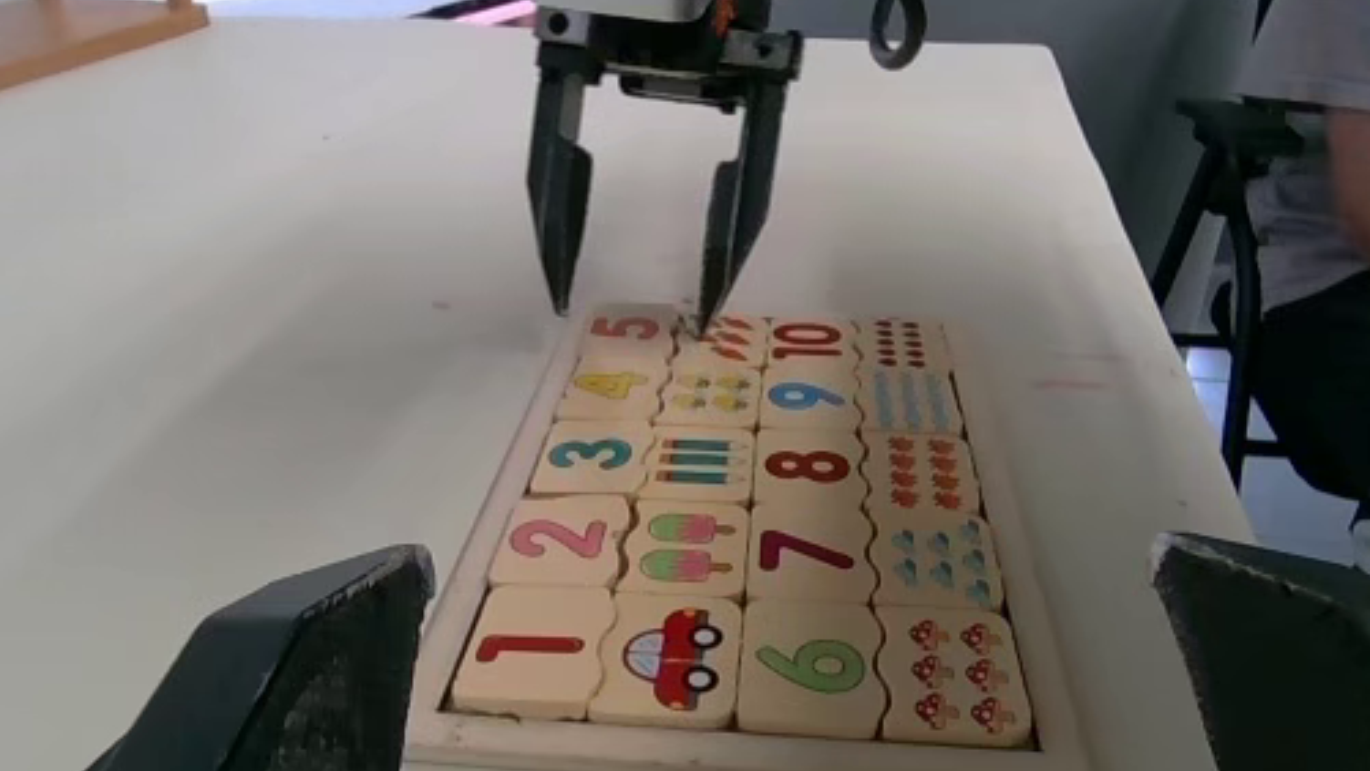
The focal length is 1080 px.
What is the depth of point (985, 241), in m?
0.425
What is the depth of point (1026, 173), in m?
0.498
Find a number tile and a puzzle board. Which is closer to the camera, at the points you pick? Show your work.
Number tile: pixel (674, 649), depth ≈ 21.9 cm
Puzzle board: pixel (745, 567), depth ≈ 24.4 cm
Comparison: 21.9 < 24.4
Closer: number tile
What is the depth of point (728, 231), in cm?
33.5
